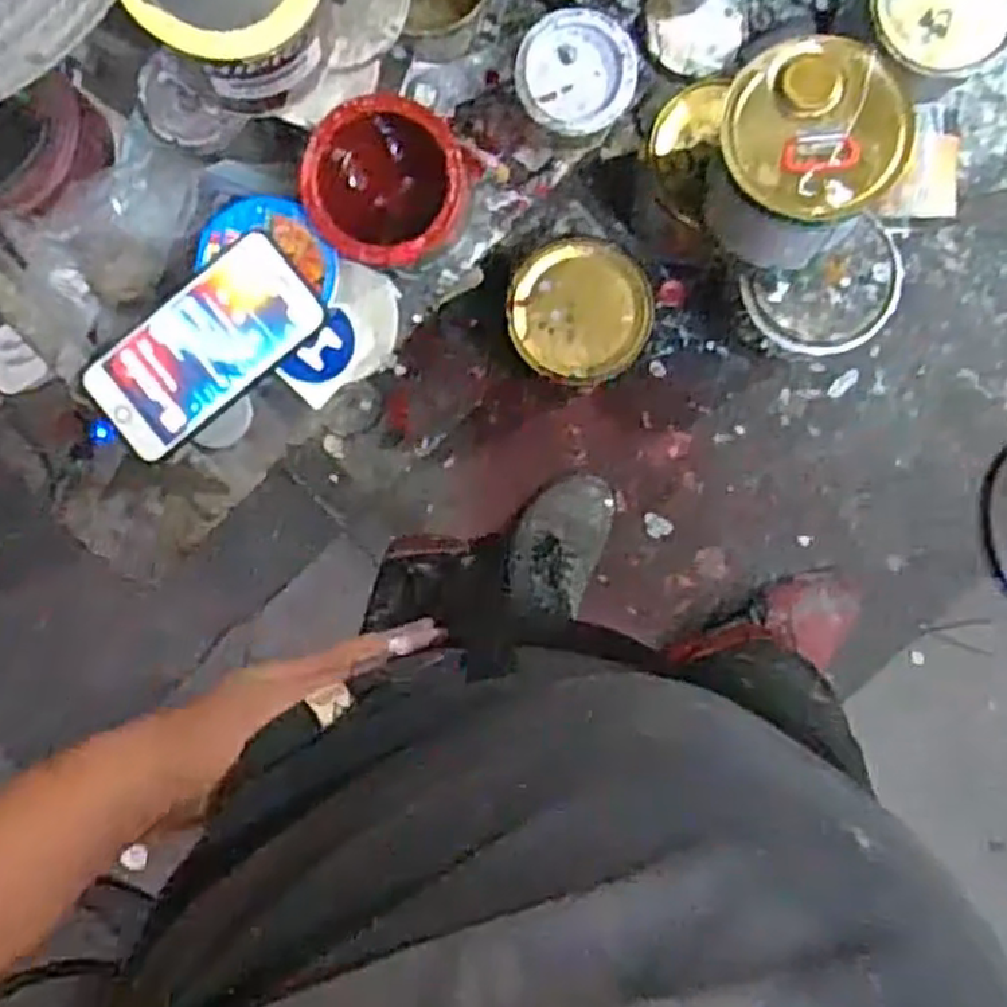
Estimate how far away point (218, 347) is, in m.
0.652
